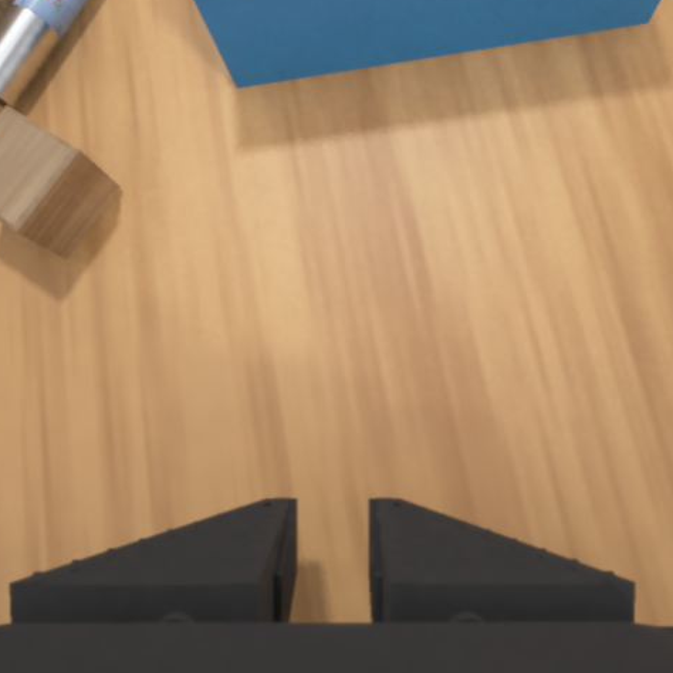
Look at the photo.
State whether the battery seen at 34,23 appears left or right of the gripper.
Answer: left
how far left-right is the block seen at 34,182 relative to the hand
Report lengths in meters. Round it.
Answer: 0.07 meters to the left
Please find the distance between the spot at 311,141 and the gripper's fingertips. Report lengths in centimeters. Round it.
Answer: 10 centimeters
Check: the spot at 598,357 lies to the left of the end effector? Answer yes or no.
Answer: no
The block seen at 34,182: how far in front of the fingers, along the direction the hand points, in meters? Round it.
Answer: 0.03 meters
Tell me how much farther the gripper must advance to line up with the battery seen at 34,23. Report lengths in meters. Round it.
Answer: 0.06 meters
